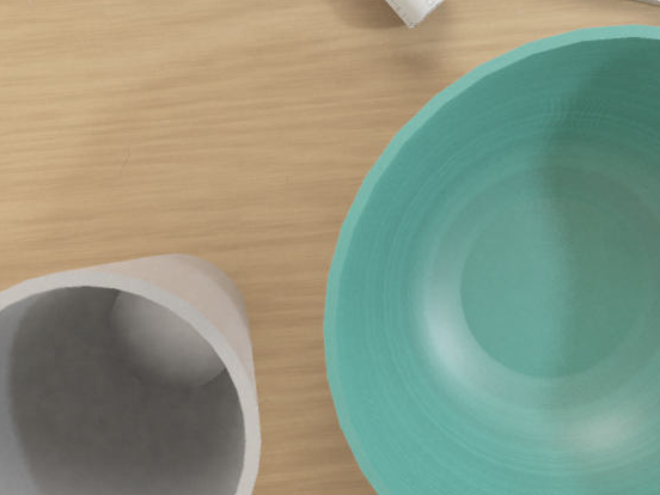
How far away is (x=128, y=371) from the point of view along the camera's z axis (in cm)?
26.8

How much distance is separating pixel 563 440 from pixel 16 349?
0.17 meters

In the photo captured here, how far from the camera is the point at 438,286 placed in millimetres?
265

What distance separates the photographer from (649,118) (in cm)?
24.3

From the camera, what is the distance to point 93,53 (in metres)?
0.26

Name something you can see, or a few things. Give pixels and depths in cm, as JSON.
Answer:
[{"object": "bowl", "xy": [593, 293], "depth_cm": 26.8}, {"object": "cup", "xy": [96, 403], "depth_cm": 23.8}]

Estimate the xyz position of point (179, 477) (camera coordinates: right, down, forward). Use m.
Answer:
(-0.038, 0.058, 0.207)

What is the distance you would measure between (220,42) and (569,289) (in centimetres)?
13.8

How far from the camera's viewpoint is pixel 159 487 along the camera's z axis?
20.6 centimetres

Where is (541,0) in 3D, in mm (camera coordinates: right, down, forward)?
(67, -79, 261)

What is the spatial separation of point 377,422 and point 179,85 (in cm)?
12.2

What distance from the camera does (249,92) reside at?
26.2cm

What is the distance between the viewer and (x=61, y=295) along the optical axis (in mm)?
196

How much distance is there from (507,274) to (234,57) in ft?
0.37

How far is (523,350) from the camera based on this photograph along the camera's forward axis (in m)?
0.27
